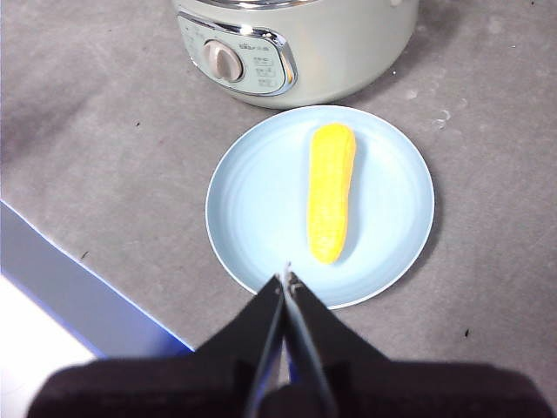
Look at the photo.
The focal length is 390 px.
After mirroring the image left-to-right, would the corn sit to the left or right of the knob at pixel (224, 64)?
Options: left | right
left

If the corn were moved slightly rightward in the frame, would it get farther from the knob in the image?
Options: no | yes
yes

Reading the image from its top edge downward, does the corn come before the knob?
Options: no | yes
no

